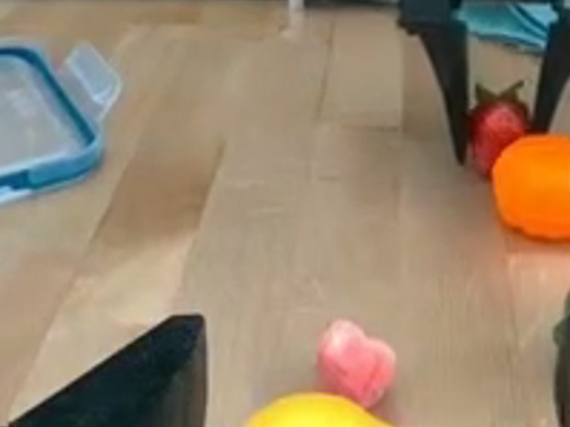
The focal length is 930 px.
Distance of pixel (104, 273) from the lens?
Estimated at 40.7 cm.
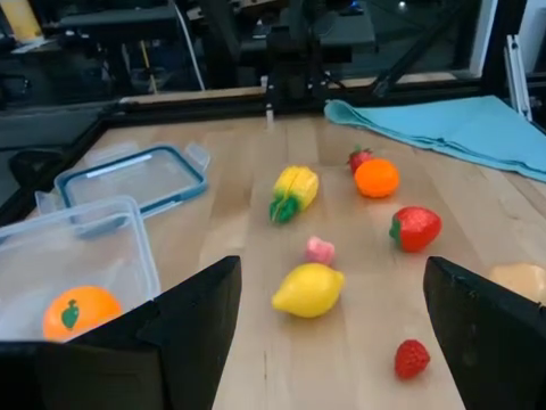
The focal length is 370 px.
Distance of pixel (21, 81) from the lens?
Estimated at 335.6 cm.
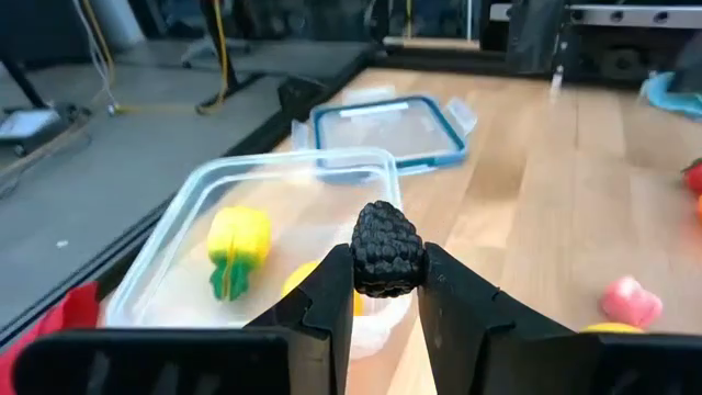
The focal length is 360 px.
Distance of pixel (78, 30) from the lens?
Estimated at 348.3 cm.
